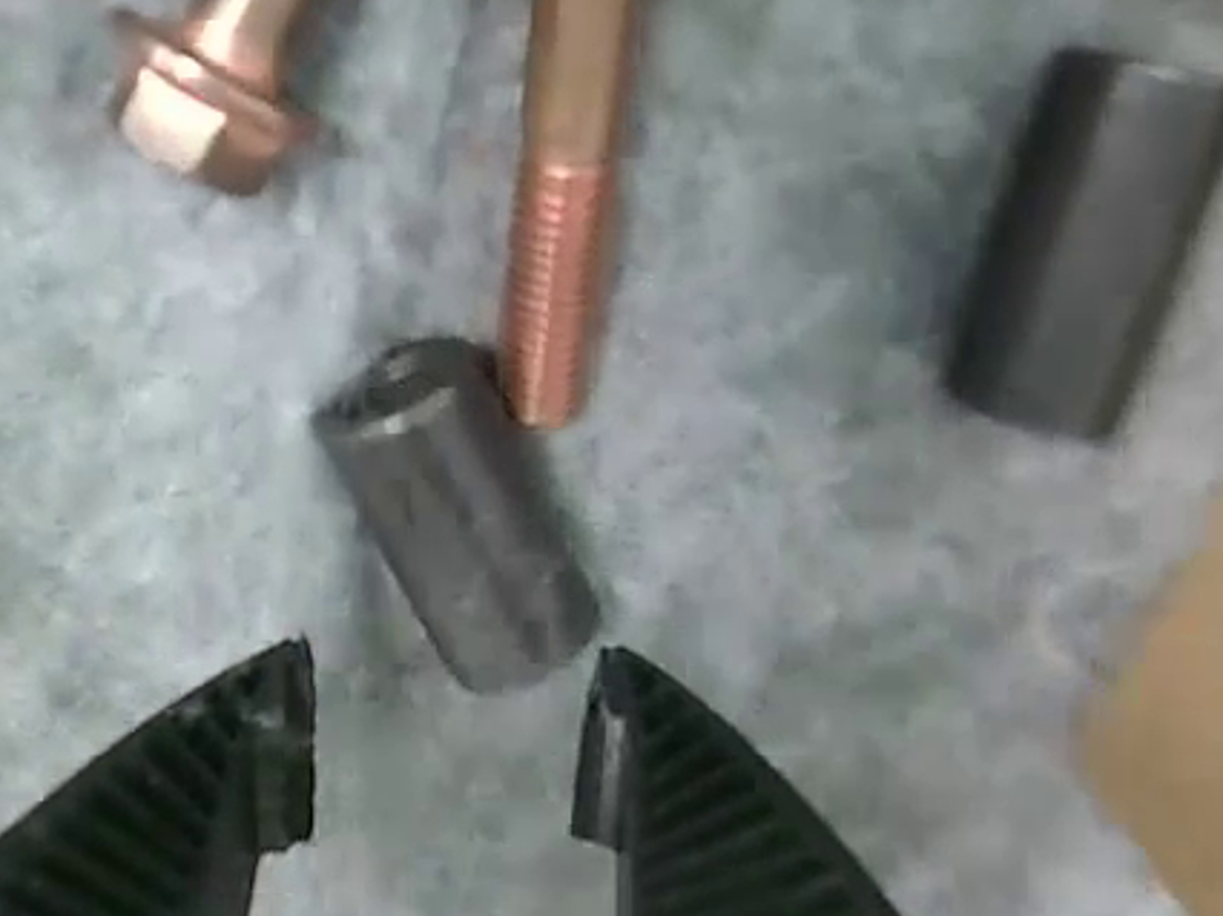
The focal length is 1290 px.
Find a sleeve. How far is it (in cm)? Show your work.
Location: (455, 512)
Edges: (383, 354), (543, 675)
Size in the image = √((543 - 383)² + (675 - 354)²) = 359 px
Actual size ≈ 4.0 cm
Distance = focal length × actual size / size in the image = 1290 × 4.0 / 359 = 14.4 cm
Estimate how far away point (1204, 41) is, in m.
0.129
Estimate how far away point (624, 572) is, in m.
0.144
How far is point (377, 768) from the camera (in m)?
0.150
